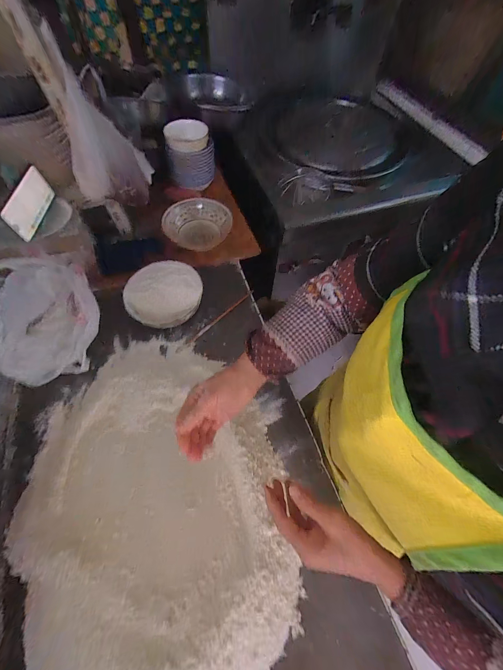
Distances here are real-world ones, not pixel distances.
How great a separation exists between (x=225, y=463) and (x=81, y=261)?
593 millimetres

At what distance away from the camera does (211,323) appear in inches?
26.81

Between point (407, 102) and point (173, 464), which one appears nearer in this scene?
point (173, 464)

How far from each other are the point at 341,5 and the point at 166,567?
211.0cm

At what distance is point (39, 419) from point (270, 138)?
1472 mm

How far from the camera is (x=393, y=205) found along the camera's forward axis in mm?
999

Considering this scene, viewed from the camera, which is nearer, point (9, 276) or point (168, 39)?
point (9, 276)

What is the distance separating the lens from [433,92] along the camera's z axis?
103.5 centimetres

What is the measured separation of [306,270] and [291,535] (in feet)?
3.30

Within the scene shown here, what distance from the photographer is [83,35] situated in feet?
3.43

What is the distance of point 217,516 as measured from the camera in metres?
0.47

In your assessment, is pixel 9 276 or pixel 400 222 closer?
pixel 9 276

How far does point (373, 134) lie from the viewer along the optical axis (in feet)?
3.76

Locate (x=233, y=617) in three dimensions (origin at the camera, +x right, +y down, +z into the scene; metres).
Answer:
(-0.027, 0.411, 0.381)

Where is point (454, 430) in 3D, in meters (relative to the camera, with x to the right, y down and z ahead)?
(0.137, 0.064, 0.177)

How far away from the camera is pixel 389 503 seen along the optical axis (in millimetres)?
254

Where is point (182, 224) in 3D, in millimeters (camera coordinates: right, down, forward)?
(-210, -333, 792)

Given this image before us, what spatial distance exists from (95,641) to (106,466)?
0.23 m

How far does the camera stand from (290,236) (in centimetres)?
98.0

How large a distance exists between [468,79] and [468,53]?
104mm

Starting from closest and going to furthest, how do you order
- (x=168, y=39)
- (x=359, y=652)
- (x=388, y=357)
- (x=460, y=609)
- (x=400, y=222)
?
(x=388, y=357), (x=460, y=609), (x=359, y=652), (x=400, y=222), (x=168, y=39)

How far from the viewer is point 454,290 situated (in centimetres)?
16.3

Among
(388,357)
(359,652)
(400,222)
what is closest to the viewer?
(388,357)
